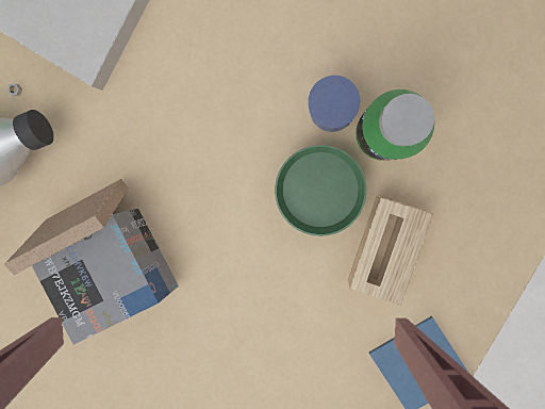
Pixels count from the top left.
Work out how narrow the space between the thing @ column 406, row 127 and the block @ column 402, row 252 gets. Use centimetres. 2.8
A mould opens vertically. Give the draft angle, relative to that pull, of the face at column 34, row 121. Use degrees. 0
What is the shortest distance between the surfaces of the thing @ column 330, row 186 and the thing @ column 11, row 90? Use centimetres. 24.0
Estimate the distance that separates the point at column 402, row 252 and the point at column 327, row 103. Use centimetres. 12.7
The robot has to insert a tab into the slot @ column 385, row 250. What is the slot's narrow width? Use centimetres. 1.1
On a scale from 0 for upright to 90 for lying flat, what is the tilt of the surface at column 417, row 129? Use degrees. 90
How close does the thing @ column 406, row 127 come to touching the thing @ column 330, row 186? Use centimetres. 1.0
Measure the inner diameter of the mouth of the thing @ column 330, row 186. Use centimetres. 6.9
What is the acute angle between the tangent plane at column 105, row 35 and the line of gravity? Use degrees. 90
